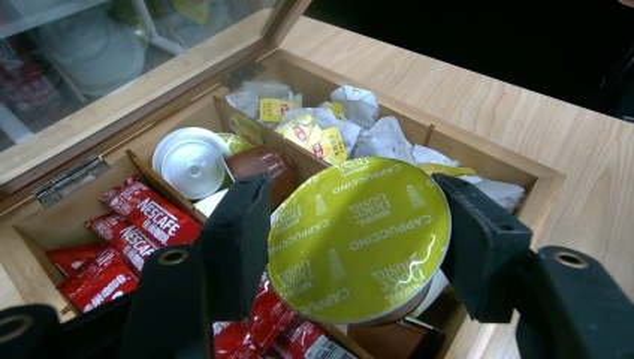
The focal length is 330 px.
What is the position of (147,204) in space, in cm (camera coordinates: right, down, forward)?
(-9.7, 1.4, 18.4)

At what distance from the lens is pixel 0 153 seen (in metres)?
0.153

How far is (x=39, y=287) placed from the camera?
14.9cm

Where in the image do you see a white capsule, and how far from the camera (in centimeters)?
[189,159], 19.7 centimeters

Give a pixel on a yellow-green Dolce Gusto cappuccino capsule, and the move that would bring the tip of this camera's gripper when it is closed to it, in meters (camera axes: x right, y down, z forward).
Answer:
[359,241], offset (0.000, 0.006, -0.041)

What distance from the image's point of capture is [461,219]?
7.8 centimetres

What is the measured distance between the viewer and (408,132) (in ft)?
0.732

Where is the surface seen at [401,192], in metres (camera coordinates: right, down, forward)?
(0.020, 0.003, 0.078)

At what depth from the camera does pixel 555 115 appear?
327 mm

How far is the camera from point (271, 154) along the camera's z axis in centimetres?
20.0

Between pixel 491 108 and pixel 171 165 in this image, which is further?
pixel 491 108

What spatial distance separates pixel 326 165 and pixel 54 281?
5.84 inches

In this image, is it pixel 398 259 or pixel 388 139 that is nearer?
pixel 398 259

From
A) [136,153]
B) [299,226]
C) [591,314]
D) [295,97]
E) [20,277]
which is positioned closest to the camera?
[591,314]

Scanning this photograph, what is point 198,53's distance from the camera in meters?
0.208

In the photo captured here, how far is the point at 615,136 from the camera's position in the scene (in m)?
0.307

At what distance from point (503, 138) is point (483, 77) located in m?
0.101

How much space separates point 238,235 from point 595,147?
0.360 m

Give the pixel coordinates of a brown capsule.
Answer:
(265, 166)

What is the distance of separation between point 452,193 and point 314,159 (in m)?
0.122
